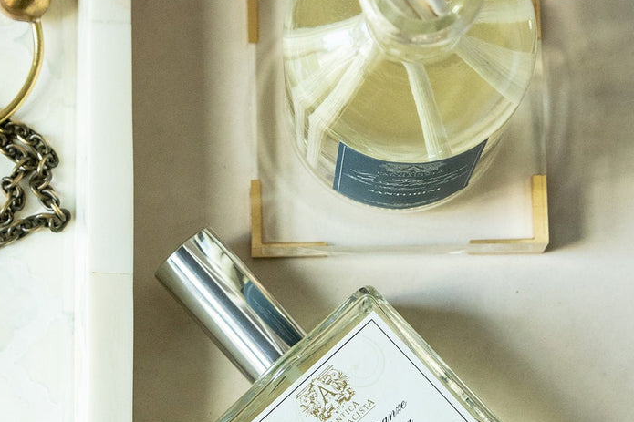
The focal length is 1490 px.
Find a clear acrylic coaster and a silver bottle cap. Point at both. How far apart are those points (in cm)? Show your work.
Clear acrylic coaster: pixel (376, 229), depth ≈ 54.0 cm
Silver bottle cap: pixel (229, 303), depth ≈ 49.9 cm
Difference across the image ≈ 5.5 cm
Depth difference = 54.0 - 49.9 = 4.1 cm
Straight-line distance = √(difference across the image² + depth difference²) = √(5.5² + 4.1²) = 6.9 cm
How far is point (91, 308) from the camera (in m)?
0.49
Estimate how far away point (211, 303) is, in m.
0.50
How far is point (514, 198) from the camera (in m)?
0.54
